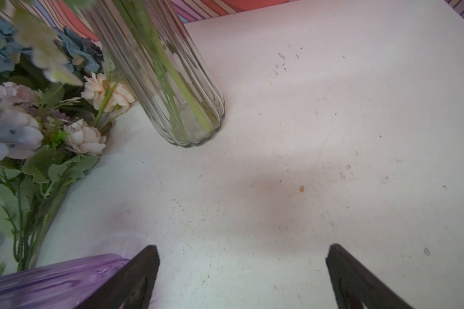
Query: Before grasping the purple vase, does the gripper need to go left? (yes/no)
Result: yes
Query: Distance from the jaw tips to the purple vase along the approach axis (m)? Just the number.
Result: 0.011
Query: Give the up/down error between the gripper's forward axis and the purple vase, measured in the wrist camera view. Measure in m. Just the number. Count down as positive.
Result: 0.048
